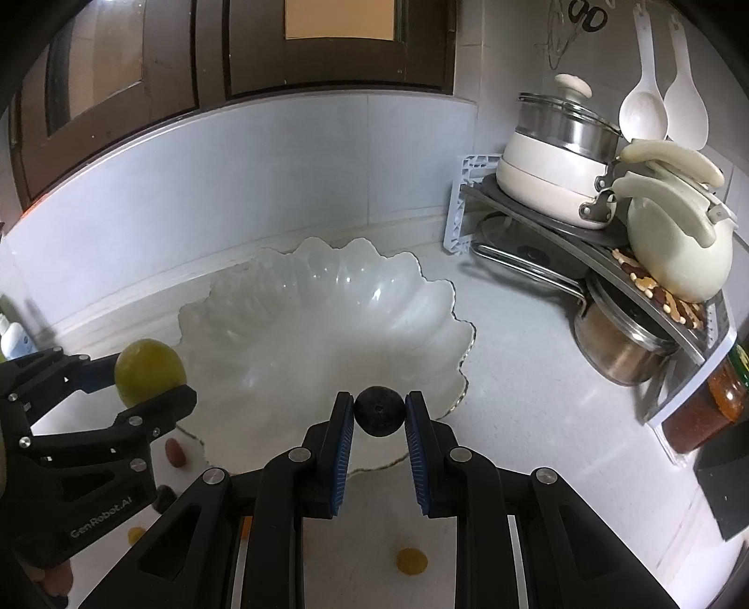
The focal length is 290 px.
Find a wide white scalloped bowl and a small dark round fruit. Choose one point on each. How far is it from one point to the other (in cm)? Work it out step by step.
Wide white scalloped bowl: pixel (287, 330), depth ~ 31.5 cm
Small dark round fruit: pixel (378, 406), depth ~ 11.5 cm
Gap in the image plane ~ 10.6 cm
Depth gap = 31.5 - 11.5 = 20.0 cm
Distance = sqrt(gap in the image plane**2 + depth gap**2) = sqrt(10.6**2 + 20.0**2) = 22.6 cm
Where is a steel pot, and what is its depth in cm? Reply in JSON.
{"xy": [617, 337], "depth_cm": 24.1}
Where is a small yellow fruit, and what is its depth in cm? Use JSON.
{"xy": [149, 368], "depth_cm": 11.2}
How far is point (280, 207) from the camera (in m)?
0.346
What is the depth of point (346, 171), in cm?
35.1
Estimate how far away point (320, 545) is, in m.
0.169
